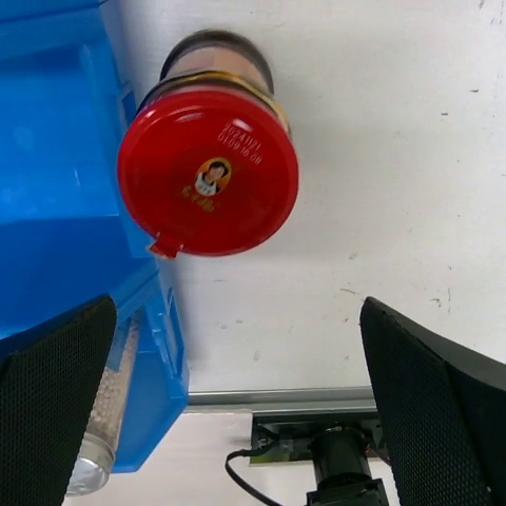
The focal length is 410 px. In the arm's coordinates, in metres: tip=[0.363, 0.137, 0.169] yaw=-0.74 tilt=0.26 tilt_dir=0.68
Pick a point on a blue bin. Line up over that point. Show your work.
Blue bin: at (25, 100)
Going straight down, the gripper lands at: (236, 145)
Gap right in the picture ≈ -0.130 m
Gap up in the picture ≈ 0.031 m
Picture right, in the arm's axes = (cos(yaw), sin(yaw)) = (cos(-0.74), sin(-0.74)) = (0.738, -0.674)
Picture up, in the arm's axes = (-sin(yaw), cos(yaw)) = (0.674, 0.738)
Move = gap right × picture right + gap up × picture up = -0.130 × (0.738, -0.674) + 0.031 × (0.674, 0.738) = (-0.075, 0.110) m
New position = tip + move = (0.363, 0.137) + (-0.075, 0.110) = (0.288, 0.247) m
Distance to move = √((-0.075)² + 0.110²) = 0.133 m
Lined up to begin with (within 0.02 m)? 0.133 ≥ 0.02, so no
